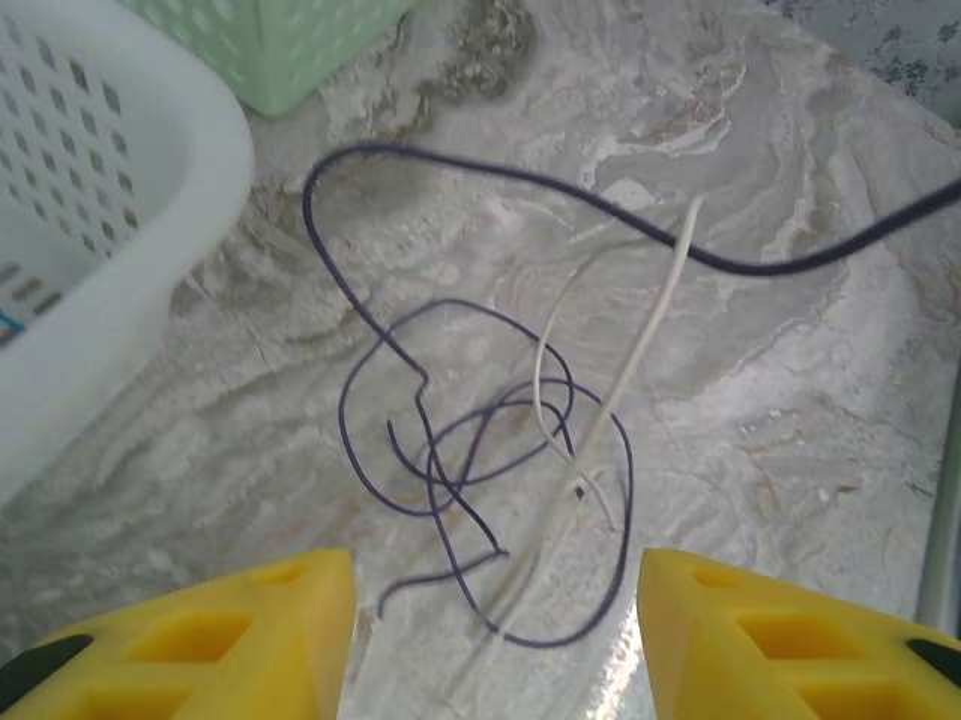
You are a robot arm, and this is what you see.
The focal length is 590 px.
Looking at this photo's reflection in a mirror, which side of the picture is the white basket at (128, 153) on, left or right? Right
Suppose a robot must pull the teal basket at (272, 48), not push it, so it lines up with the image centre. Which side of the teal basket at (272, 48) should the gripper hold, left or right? Right
